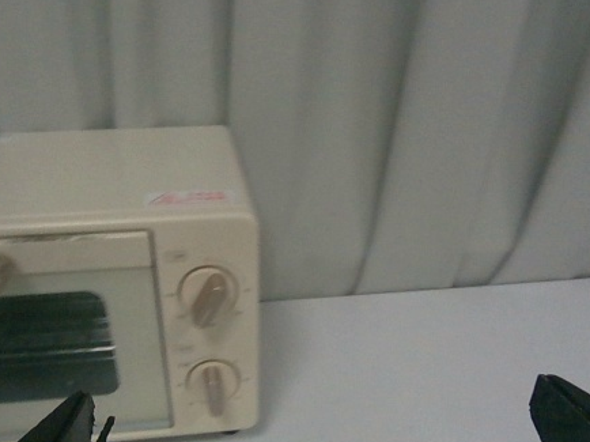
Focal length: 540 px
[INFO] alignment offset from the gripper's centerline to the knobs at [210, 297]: left 0.03 m, down 0.11 m
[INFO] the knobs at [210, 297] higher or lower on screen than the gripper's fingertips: higher
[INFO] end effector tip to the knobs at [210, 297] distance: 0.23 m
